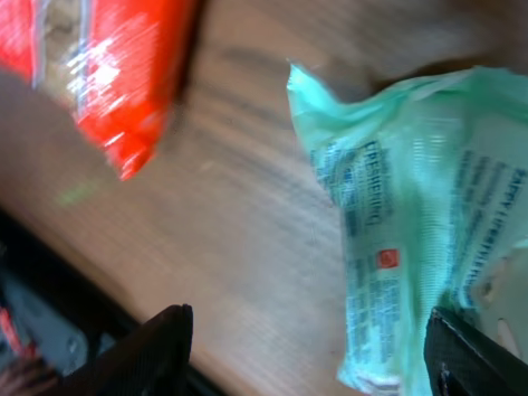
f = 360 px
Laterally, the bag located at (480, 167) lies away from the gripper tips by 3.6 cm right.
